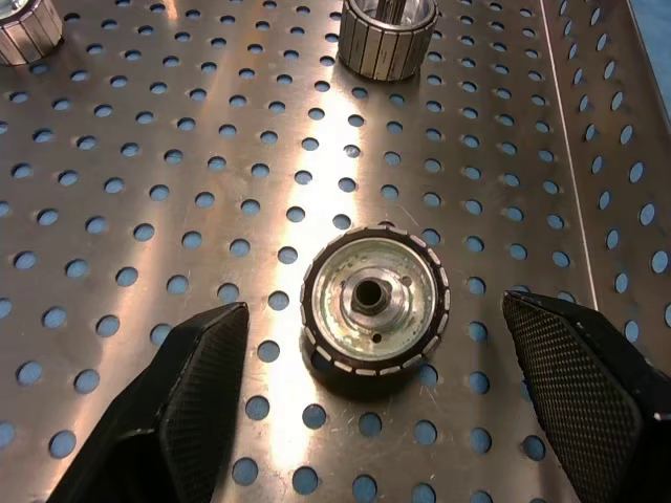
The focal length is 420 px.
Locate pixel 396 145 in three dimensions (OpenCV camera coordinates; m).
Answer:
(0.023, -0.041, 0.153)

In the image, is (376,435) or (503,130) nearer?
(376,435)

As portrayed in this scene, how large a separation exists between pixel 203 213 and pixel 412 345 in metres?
0.078

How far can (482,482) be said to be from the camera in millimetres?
105

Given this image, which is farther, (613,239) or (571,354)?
(613,239)

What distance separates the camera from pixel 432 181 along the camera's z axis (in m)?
0.147

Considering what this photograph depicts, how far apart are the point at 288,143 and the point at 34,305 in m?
0.095

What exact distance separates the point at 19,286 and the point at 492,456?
0.140 m

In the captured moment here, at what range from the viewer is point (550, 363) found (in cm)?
8.4

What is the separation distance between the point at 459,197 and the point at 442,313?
5.7 cm

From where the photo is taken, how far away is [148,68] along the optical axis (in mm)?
160

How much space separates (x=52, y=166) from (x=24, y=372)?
0.224 feet

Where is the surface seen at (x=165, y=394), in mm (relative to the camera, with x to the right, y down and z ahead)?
(-26, 22, 63)

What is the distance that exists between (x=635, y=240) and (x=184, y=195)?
0.146 metres

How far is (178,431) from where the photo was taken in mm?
64

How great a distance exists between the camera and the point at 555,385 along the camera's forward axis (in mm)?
82

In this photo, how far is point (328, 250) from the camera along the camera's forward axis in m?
0.108

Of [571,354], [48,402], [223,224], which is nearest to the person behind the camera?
[571,354]

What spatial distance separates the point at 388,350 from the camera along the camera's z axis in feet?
0.328

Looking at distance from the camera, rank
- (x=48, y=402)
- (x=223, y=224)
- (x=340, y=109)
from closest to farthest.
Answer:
1. (x=48, y=402)
2. (x=223, y=224)
3. (x=340, y=109)

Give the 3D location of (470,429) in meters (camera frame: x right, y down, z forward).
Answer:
(0.037, 0.047, 0.111)

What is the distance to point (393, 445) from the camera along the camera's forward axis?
108mm
